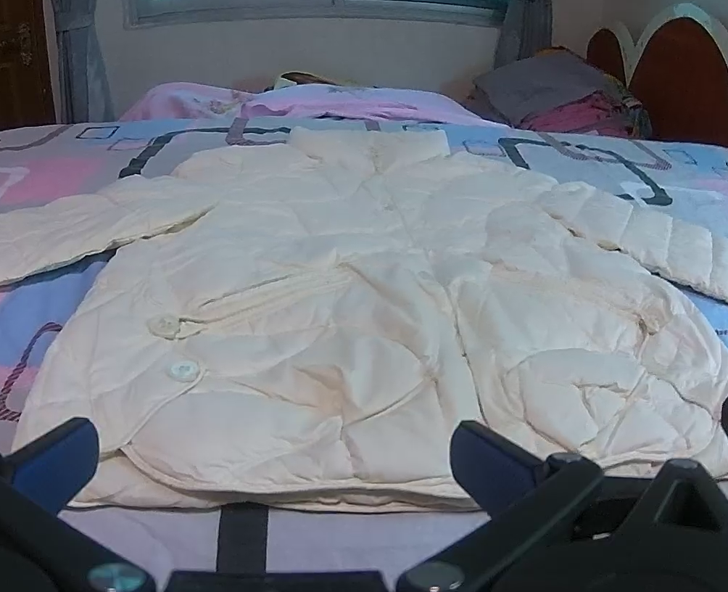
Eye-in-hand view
Find the depth of the surface at (199,348). Reply in plain English.
=> The depth is 345 millimetres.
So how far is the surface at (83,41) from the surface at (266,318)? Reply in plain English.
=> Estimated: 1943 millimetres.
Using depth, how far is the surface at (199,348) from the surface at (219,447)? Reply in plain English.
=> Around 95 millimetres, point to point.
Give the depth of the surface at (363,255) relative to the camera. Reply in plain English.
=> Close to 452 millimetres.
Distance of the surface at (227,315) relative to the surface at (388,30)? Reply in plain English.
=> ~1985 millimetres
I'd like the distance from the camera to the surface at (388,30). Reply in plain English.
=> Around 2023 millimetres.
